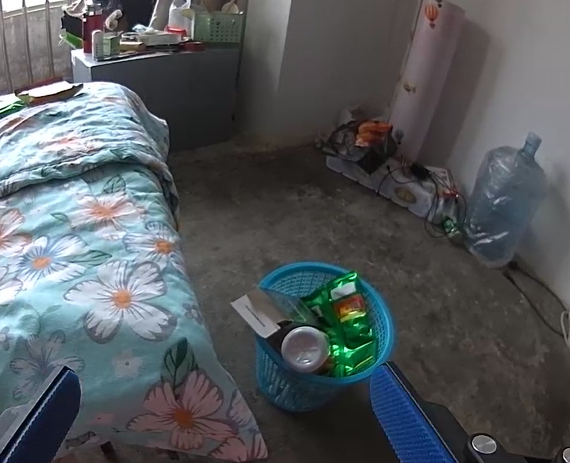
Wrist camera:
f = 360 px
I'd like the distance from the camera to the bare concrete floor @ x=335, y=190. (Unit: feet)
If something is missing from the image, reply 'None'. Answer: 4.3 ft
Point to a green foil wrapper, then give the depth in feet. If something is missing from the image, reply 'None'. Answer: x=346, y=318, 2.2 ft
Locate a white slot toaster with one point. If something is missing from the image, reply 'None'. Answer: None
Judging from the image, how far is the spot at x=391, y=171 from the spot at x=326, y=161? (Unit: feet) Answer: 0.9 ft
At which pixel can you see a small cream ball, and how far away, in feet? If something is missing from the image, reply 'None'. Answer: None
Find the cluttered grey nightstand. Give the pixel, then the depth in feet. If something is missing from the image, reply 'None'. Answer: x=182, y=83, 3.8 ft
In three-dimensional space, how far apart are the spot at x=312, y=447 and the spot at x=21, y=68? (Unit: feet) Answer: 8.2 ft
